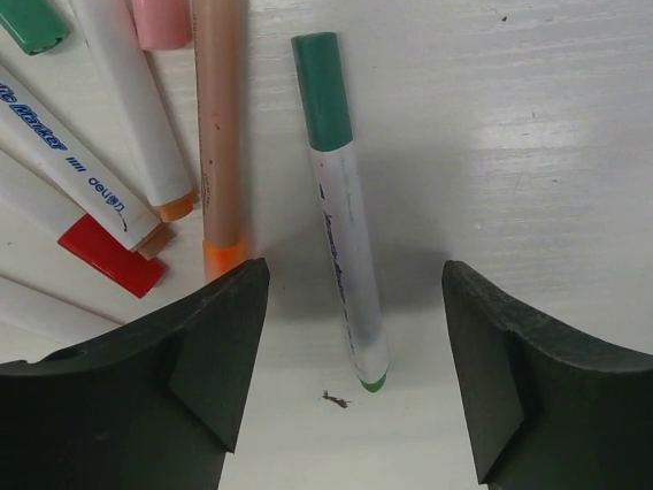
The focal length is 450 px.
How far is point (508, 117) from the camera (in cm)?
13.0
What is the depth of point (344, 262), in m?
0.14
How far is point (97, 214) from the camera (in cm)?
13.3
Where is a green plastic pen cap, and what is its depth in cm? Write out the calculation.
Position in the image: (315, 50)
Endpoints: (313, 34), (332, 149)
Size in the image = √((332 − 313)² + (149 − 34)²) = 117 px
Real size ≈ 3.0 cm
Distance from the camera = focal length × real size / size in the image = 450 × 3.0 / 117 = 11.5 cm
